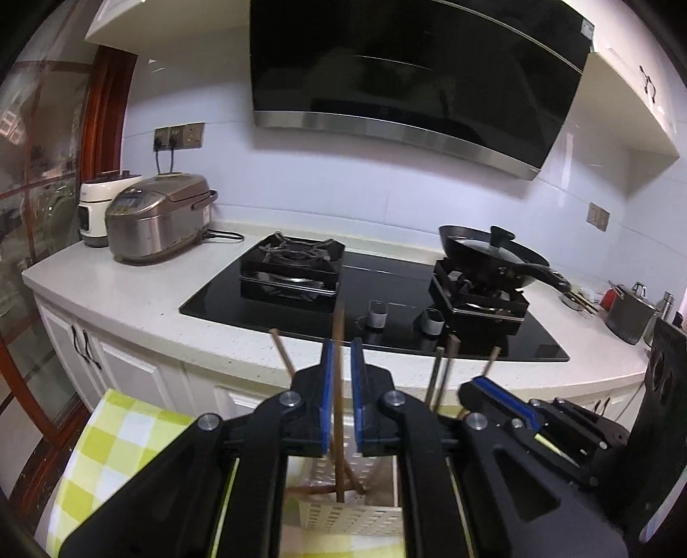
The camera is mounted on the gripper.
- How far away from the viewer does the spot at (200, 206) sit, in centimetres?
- 66.6 cm
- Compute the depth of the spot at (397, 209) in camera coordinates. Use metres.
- 0.827 m
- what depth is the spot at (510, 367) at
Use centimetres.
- 38.4 cm
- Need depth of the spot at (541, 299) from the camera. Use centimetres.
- 70.7 cm
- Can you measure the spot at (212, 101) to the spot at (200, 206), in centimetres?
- 43.1 cm
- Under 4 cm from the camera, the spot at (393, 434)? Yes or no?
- No
